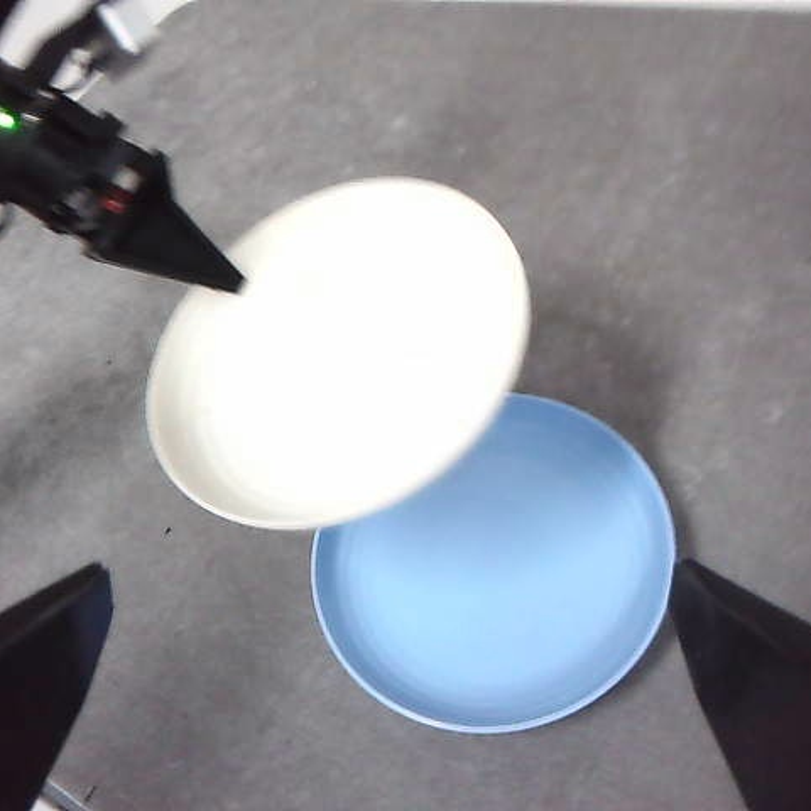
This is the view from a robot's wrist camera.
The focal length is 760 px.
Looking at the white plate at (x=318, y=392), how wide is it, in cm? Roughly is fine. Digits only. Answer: 19
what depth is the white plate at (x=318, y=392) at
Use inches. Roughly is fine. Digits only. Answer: 15
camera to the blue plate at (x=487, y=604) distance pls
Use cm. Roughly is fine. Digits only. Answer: 42
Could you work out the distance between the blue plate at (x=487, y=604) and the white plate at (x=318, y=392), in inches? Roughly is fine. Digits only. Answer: 6
